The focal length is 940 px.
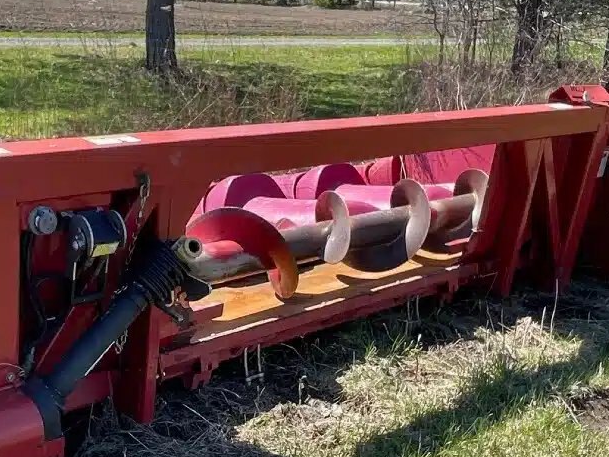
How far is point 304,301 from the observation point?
12.3 ft

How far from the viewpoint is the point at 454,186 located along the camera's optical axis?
187 inches

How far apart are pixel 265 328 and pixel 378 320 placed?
895mm

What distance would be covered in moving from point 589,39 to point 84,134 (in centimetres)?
623

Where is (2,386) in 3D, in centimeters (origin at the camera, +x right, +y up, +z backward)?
(-82, -43, -248)

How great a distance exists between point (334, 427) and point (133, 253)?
100cm

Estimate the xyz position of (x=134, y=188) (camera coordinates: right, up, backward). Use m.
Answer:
(-0.48, 0.11, -2.64)

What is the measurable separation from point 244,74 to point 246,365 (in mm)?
9436

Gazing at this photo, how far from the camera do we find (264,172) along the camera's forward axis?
294cm

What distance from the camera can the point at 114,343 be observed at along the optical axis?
9.14ft

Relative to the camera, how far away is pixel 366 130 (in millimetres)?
3187

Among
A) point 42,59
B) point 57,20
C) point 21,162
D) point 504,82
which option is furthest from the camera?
point 57,20

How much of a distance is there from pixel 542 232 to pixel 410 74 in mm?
5578

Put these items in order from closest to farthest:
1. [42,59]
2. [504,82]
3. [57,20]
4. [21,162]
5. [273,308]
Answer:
[21,162], [273,308], [504,82], [42,59], [57,20]

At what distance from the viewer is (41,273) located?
2.62m

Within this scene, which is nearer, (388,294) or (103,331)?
(103,331)

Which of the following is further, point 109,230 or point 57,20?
point 57,20

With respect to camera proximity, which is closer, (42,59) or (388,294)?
(388,294)

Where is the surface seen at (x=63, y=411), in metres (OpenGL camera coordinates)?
(-0.68, -0.52, -2.58)

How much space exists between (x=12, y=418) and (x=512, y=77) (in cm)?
722

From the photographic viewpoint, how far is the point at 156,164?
267 cm

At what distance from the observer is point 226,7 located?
37.2 meters

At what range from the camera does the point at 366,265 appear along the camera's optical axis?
169 inches
